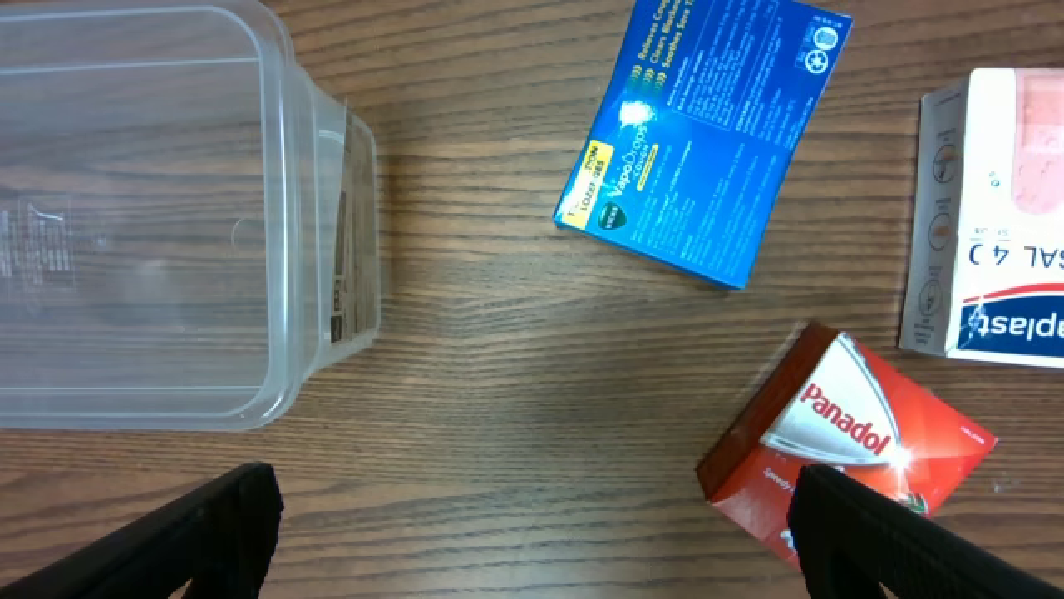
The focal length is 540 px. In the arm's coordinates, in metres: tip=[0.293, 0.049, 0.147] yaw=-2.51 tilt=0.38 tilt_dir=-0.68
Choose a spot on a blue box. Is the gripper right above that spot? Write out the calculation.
Blue box: at (725, 64)
Going straight down, the gripper lands at: (562, 352)
Error right in the picture ~ 0.063 m
Error up in the picture ~ 0.120 m
Picture right, in the arm's axes = (cos(yaw), sin(yaw)) = (cos(-2.51), sin(-2.51)) = (-0.807, -0.590)
Picture up, in the arm's axes = (-sin(yaw), cos(yaw)) = (0.590, -0.807)
Move = error right * picture right + error up * picture up = 0.063 * (-0.807, -0.590) + 0.120 * (0.590, -0.807) = (0.020, -0.134) m
Goal = tip + move = (0.293, 0.049) + (0.020, -0.134) = (0.313, -0.085) m
Length of the move = sqrt(0.020**2 + (-0.134)**2) = 0.135 m
Lined up (within 0.02 m)? 0.135 >= 0.02, so no
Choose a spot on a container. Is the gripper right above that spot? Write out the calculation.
Container: at (190, 273)
Going straight down, the gripper lands at: (562, 352)
Error right in the picture ~ -0.190 m
Error up in the picture ~ 0.035 m
Picture right, in the arm's axes = (cos(yaw), sin(yaw)) = (cos(-2.51), sin(-2.51)) = (-0.807, -0.590)
Picture up, in the arm's axes = (-sin(yaw), cos(yaw)) = (0.590, -0.807)
Move = error right * picture right + error up * picture up = -0.190 * (-0.807, -0.590) + 0.035 * (0.590, -0.807) = (0.174, 0.084) m
Goal = tip + move = (0.293, 0.049) + (0.174, 0.084) = (0.467, 0.133) m
Length of the move = sqrt(0.174**2 + 0.084**2) = 0.193 m
Lined up (within 0.02 m)? 0.193 >= 0.02, so no
